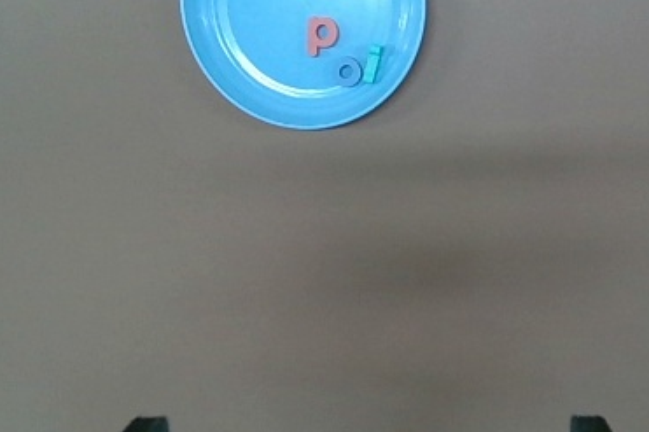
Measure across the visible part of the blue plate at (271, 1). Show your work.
Physical span: about 19.6 cm
Opposite edges: (182, 1), (424, 1)
Apparent span = 424 - 182 = 242 px
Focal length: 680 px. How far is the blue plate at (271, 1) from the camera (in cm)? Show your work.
Distance from the camera = focal length * physical span / apparent span = 680 * 19.6 / 242 = 55.1 cm
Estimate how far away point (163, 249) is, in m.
0.621
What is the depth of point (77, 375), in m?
0.659
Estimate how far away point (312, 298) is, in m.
0.618
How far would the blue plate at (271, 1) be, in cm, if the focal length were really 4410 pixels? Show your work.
Distance from the camera = focal length * physical span / apparent span = 4410 * 19.6 / 242 = 357.2 cm
